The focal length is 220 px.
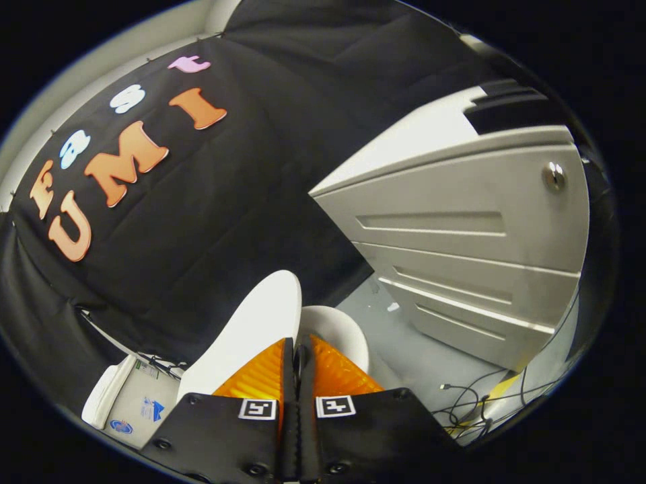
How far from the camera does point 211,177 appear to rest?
2.106ft

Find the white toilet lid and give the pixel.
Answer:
(254,330)

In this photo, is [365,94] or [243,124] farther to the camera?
[365,94]

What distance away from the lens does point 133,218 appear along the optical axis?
54.7 cm

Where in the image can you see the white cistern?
(132, 402)

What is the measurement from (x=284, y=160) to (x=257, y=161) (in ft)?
0.31

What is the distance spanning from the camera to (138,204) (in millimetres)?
547

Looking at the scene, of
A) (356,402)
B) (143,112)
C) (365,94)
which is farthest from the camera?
(365,94)

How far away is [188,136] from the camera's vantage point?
22.67 inches

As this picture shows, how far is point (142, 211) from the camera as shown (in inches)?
21.96

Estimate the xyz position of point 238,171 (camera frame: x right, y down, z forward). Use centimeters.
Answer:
(-27.9, -28.1, 67.5)

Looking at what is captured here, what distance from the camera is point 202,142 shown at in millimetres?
602

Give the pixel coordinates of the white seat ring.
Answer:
[343, 330]

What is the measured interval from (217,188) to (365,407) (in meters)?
0.76

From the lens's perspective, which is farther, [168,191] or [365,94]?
[365,94]

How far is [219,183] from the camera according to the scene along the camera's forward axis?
657 millimetres

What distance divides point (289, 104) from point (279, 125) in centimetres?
12.0

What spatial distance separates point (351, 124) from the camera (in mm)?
782

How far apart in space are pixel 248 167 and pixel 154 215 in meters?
0.38

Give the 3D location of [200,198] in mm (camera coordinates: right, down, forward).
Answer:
(-400, -171, 640)
